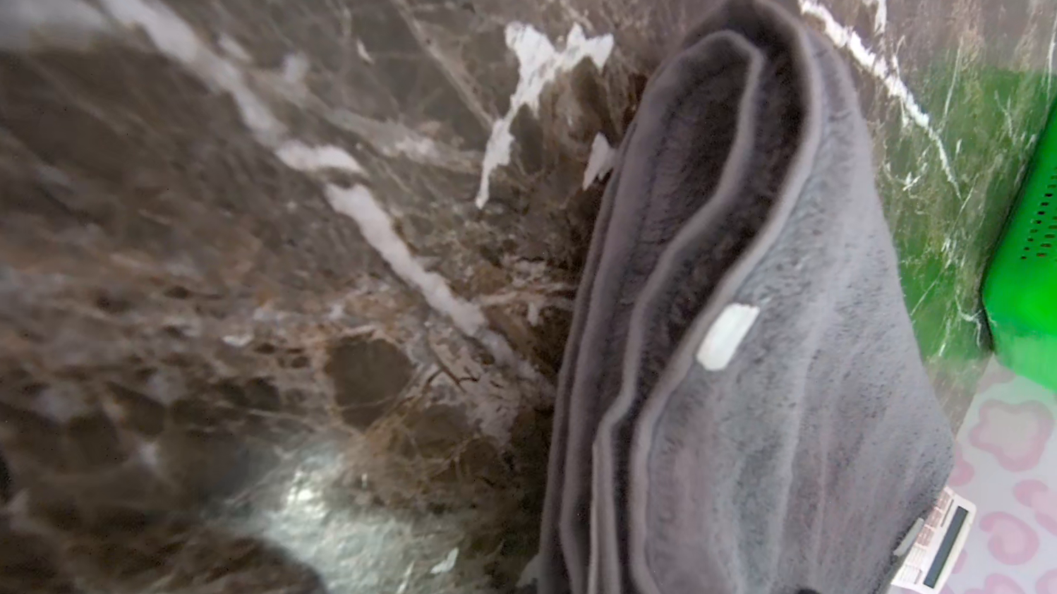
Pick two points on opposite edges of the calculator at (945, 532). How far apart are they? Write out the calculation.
True size ~ 11.8 cm
Opposite edges: (914, 591), (963, 498)
Apparent size = sqrt((963 - 914)**2 + (591 - 498)**2) = 105 px
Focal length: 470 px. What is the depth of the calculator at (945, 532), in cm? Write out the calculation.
Distance from the camera = focal length * true size / apparent size = 470 * 11.8 / 105 = 52.8 cm
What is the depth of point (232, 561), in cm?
8.3
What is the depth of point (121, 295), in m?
0.06
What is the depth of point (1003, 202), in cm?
38.6
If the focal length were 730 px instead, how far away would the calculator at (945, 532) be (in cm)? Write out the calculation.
Distance from the camera = focal length * true size / apparent size = 730 * 11.8 / 105 = 82.0 cm
